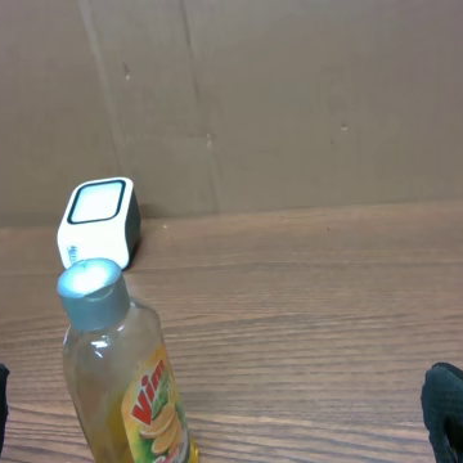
In the left-right direction, how far is the yellow dish-soap bottle from the fingers? Report lengths in centimetres. Number only. Positive means right.
-5.2
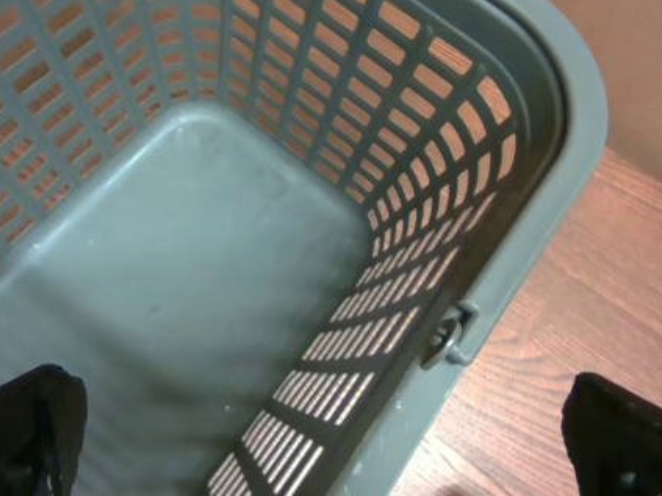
In the left-right direction, how far is the grey plastic lattice basket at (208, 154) from the fingers? Report lengths in centimetres. Number only. Count right as positive.
-10.1
